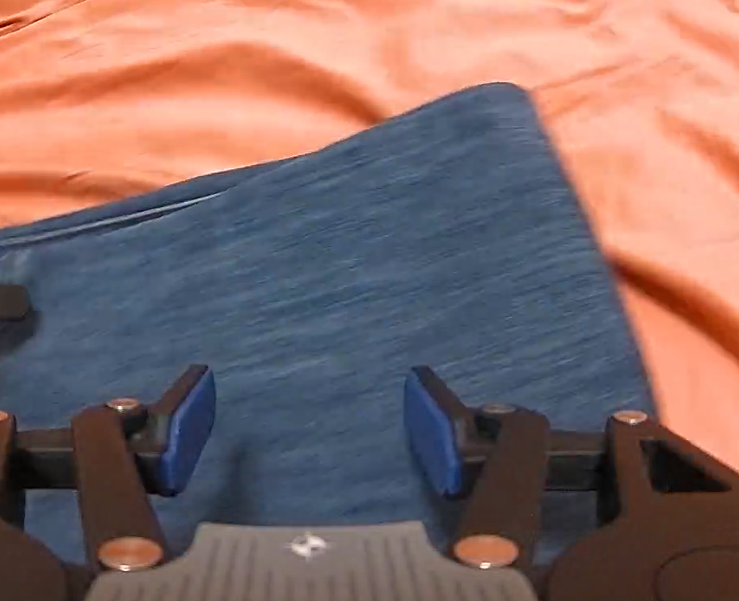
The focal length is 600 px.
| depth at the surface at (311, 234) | 26.4 centimetres |
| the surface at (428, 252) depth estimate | 23.9 centimetres |
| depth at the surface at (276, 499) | 19.4 centimetres |
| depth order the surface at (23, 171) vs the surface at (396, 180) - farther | the surface at (23, 171) |
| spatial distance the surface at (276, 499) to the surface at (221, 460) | 2.7 centimetres |
